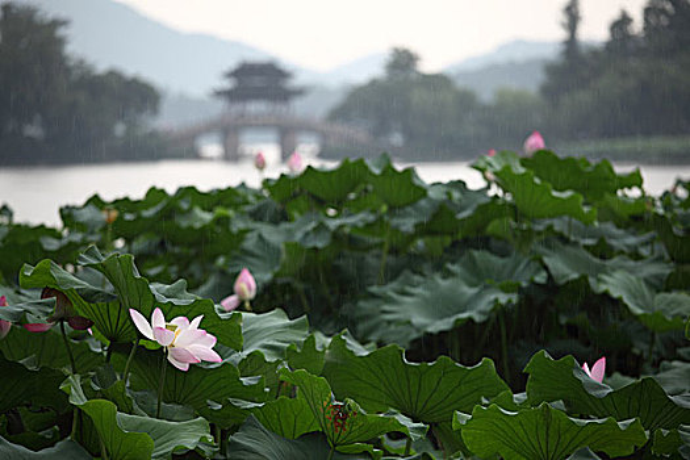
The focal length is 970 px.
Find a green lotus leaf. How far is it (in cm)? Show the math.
Location: (409, 381)
Opposite edges: (323, 371), (506, 389)
Apparent span = √((506 - 323)² + (389 - 371)²) = 184 px
Real span ≈ 42.8 cm
Depth = focal length × real span / apparent span = 970 × 42.8 / 184 = 225.6 cm
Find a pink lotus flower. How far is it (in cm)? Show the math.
Location: (178, 338)
Opposite edges: (129, 313), (221, 360)
Apparent span = √((221 - 129)² + (360 - 313)²) = 103 px
Real span ≈ 20.8 cm
Depth = focal length × real span / apparent span = 970 × 20.8 / 103 = 195.9 cm
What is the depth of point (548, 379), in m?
2.16
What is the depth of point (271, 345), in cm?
233.4
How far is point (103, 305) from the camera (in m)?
2.02
